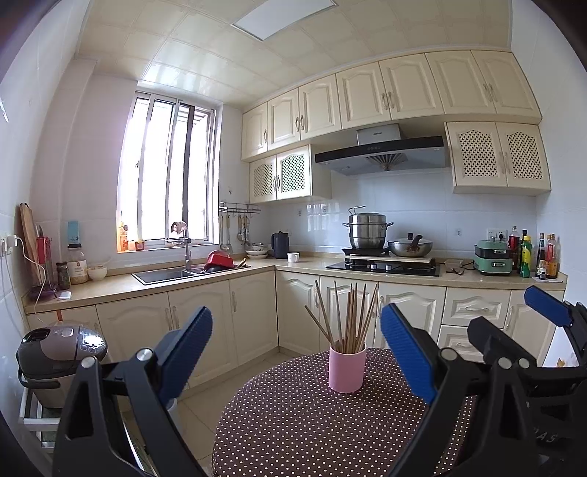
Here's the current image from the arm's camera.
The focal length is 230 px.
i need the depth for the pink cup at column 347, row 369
It's roughly 40.9cm from the lens.
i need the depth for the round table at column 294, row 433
It's roughly 30.1cm from the lens.
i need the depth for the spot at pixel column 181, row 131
It's roughly 166.6cm from the lens.
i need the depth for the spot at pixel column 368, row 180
It's roughly 178.9cm from the lens.
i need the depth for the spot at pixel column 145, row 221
It's roughly 148.9cm from the lens.
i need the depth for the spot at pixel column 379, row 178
It's roughly 172.9cm from the lens.
